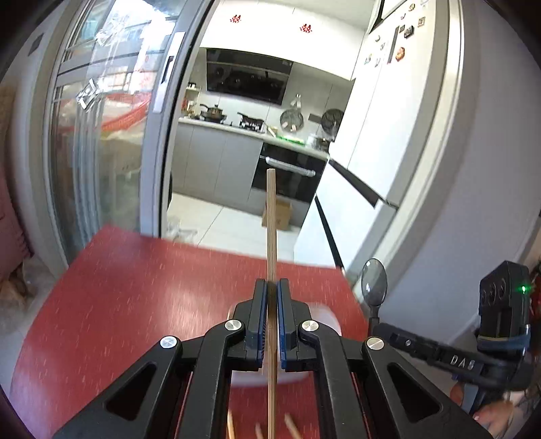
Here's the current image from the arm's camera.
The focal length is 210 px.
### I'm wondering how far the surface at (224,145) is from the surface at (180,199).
approximately 68 cm

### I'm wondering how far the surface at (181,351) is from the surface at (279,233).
approximately 181 cm

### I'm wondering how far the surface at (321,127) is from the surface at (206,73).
approximately 146 cm

